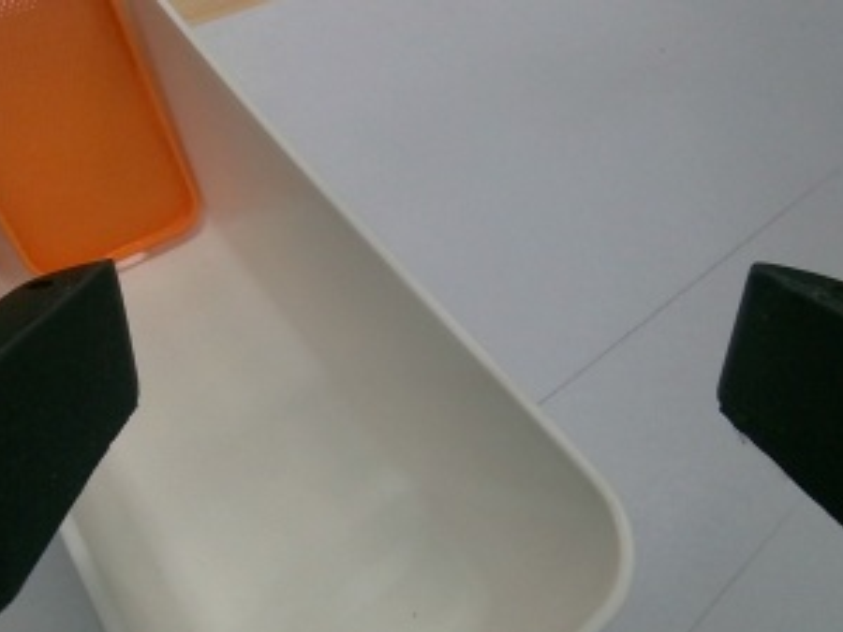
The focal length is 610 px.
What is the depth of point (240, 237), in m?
0.25
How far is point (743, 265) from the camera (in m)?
0.30
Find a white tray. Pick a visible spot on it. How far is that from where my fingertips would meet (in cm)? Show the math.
Where the fingertips would meet: at (415, 310), depth ~ 10.8 cm
White tray: at (344, 518), depth ~ 21.4 cm
Ahead = object depth - fingertip depth = 21.4 - 10.8 = 10.6 cm
Right of the fingertips ~ -2.0 cm
Down from the fingertips ~ 6.8 cm
Total distance = sqrt(ahead**2 + right**2 + down**2) = sqrt(10.6**2 + (-2.0)**2 + 6.8**2) = 12.8 cm
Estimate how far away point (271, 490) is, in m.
0.22
